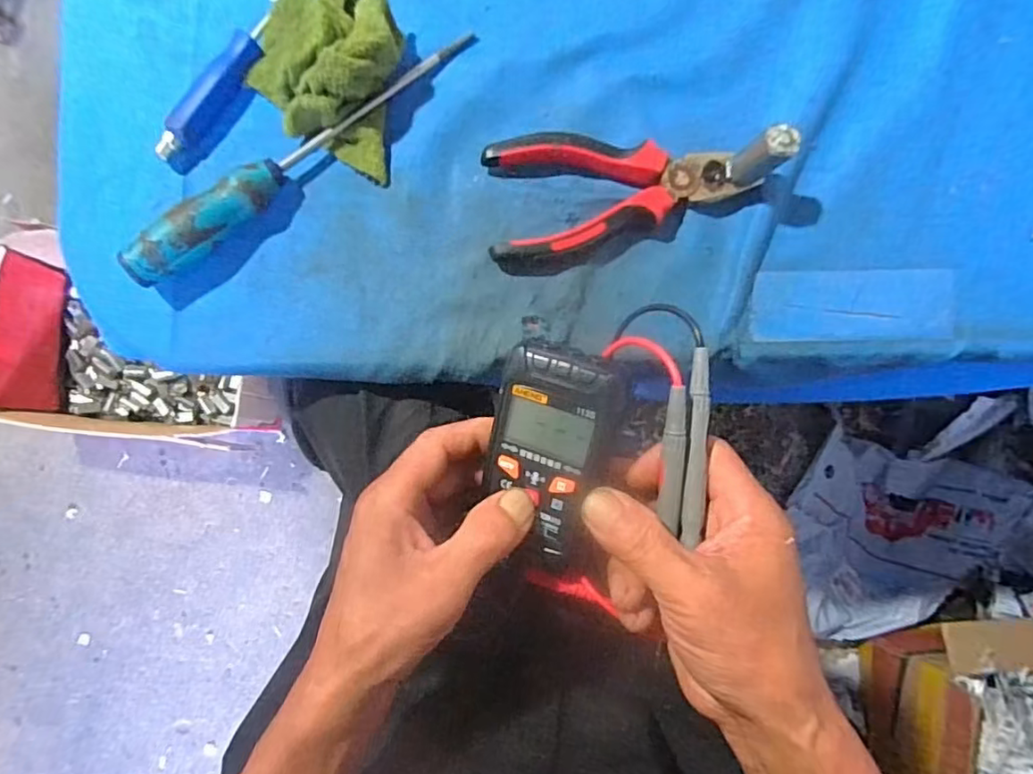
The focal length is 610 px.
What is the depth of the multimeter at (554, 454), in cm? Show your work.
Edges: (597, 355), (545, 564)
Real size ~ 10.7 cm
Size in pixels = sqrt((597 - 545)**2 + (564 - 355)**2) = 215 px
Depth = focal length * real size / size in pixels = 610 * 10.7 / 215 = 30.4 cm
